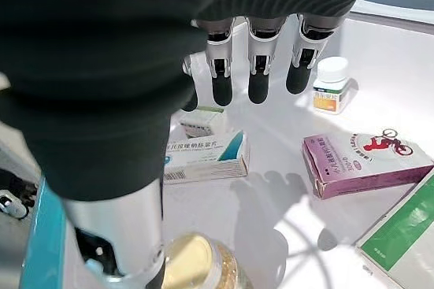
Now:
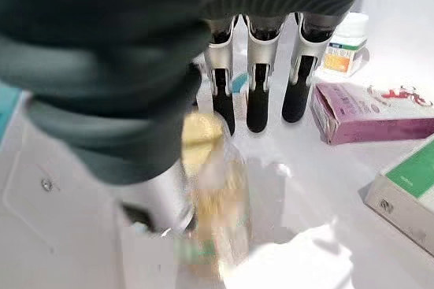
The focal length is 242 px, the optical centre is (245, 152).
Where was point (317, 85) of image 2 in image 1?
[305, 140]
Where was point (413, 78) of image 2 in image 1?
[398, 113]
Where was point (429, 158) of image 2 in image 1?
[402, 224]
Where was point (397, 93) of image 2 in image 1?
[379, 142]
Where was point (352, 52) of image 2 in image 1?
[337, 95]
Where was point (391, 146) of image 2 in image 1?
[377, 197]
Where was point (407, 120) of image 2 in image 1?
[388, 173]
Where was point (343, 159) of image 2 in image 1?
[333, 216]
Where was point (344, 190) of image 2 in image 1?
[333, 250]
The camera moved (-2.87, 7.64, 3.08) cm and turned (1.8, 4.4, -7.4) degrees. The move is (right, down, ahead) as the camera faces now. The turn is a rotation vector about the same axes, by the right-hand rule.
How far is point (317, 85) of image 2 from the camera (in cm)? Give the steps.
Match in image 1: (305, 140)
Lens distortion: small
Without the rotation = (305, 140) rotated by (-1.8, -4.4, 7.4) degrees = (286, 154)
Disparity in y = 154 - 85 = 69 px
Pixels from centre = 154 - 152 = 2 px
Depth = (focal length · move down - pixels from centre · move ahead) / disparity = (242 · 7.64 - 2 · 3.08) / 69 = (1848.88 - 6.16) / 69 = 1842.72 / 69 = 26.7 cm
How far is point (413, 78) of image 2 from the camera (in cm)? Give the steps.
Match in image 1: (398, 113)
Lens distortion: small
Without the rotation = (398, 113) rotated by (-1.8, -4.4, 7.4) degrees = (376, 140)
Disparity in y = 140 - 78 = 62 px
Pixels from centre = 140 - 152 = -12 px
Depth = (focal length · move down - pixels from centre · move ahead) / disparity = (242 · 7.64 - (-12) · 3.08) / 62 = (1848.88 - (-36.96)) / 62 = 1885.84 / 62 = 30.4 cm
